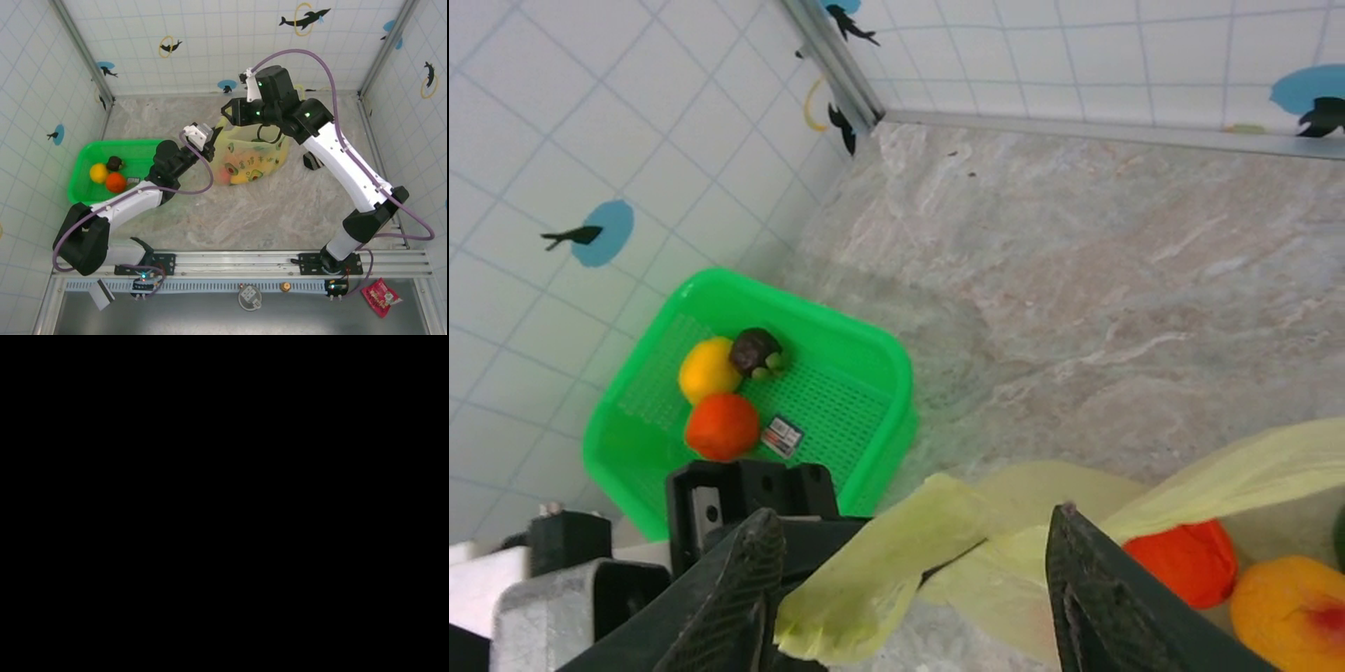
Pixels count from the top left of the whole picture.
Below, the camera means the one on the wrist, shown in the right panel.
Planning a pinch grasp: is the fake fruits at (722,428) narrower than the 30 millimeters finger gap? (yes/no)
no
